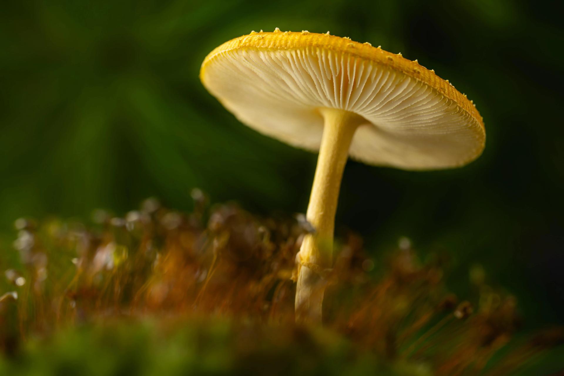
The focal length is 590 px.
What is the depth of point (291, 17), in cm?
15.6
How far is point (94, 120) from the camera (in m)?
0.169
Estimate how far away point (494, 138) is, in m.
0.169
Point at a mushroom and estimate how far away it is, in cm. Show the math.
Location: (342, 120)
Opposite edges: (209, 55), (466, 163)
Span in pixels = sqrt((466 - 209)^2 + (163 - 55)^2) = 279 px
Real span ≈ 5.9 cm
Depth = focal length * real span / span in pixels = 590 * 5.9 / 279 = 12.5 cm
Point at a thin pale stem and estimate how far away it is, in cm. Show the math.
Location: (322, 213)
Opposite edges: (304, 321), (341, 110)
Span in pixels = sqrt((341 - 304)^2 + (321 - 110)^2) = 214 px
Real span ≈ 4.7 cm
Depth = focal length * real span / span in pixels = 590 * 4.7 / 214 = 13.0 cm
